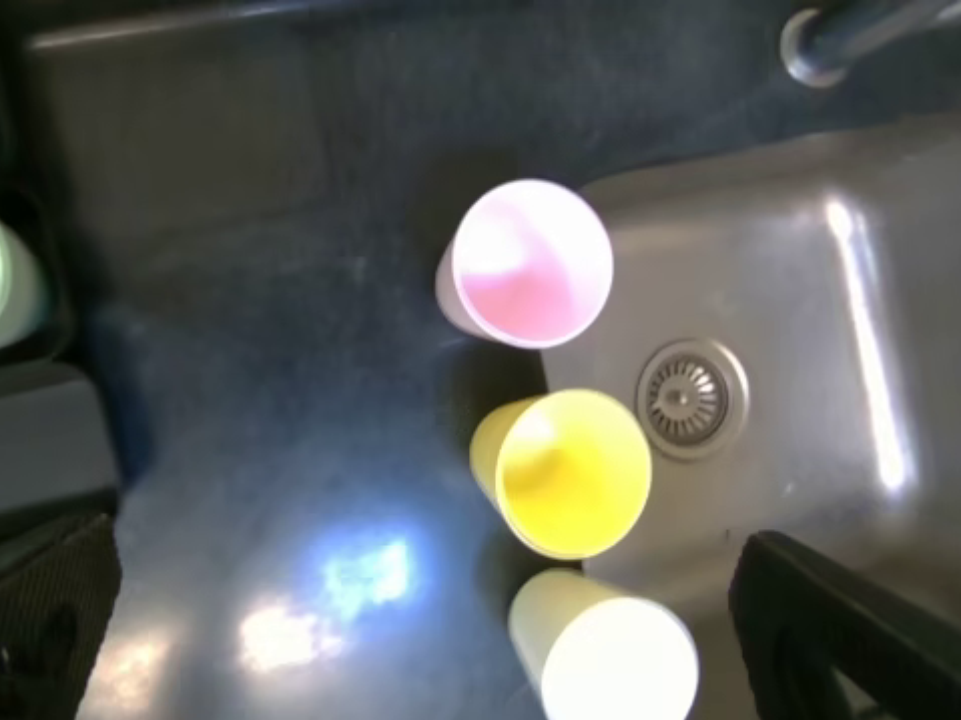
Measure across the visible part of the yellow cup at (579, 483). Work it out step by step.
Physical size: about 7.9 cm
Opposite edges: (520, 401), (620, 539)
Size in pixels = sqrt((620 - 520)^2 + (539 - 401)^2) = 170 px
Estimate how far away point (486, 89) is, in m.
0.39
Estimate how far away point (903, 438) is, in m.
0.43
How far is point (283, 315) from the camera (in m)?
0.36
